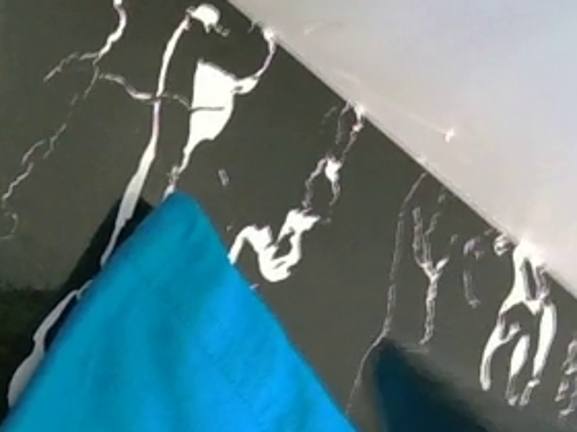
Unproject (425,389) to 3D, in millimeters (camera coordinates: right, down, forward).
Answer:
(21, 28, 130)

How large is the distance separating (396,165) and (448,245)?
0.118ft

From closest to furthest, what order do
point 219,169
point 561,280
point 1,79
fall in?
point 1,79 < point 219,169 < point 561,280

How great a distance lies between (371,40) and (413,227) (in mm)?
73

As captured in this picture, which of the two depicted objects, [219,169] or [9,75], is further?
[219,169]

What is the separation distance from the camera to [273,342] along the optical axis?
201mm

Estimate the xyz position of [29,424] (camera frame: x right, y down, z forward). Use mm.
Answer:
(-52, 42, 154)

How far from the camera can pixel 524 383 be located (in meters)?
0.301

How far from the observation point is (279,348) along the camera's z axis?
202 mm

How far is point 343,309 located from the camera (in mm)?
227

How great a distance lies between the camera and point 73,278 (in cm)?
16.5

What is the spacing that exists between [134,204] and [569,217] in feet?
0.489

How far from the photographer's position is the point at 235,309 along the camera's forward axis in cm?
19.2

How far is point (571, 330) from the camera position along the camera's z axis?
0.326m

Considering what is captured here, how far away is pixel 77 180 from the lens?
0.165m

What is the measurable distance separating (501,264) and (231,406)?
0.432 feet

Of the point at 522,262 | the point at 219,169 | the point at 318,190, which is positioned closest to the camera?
the point at 219,169

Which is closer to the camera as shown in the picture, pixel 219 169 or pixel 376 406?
pixel 219 169

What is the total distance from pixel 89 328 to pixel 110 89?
0.052 m

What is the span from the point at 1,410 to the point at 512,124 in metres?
0.145

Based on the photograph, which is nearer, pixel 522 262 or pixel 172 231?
pixel 172 231

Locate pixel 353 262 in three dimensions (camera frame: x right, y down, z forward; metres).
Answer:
(0.018, 0.013, 0.231)

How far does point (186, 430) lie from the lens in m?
0.183
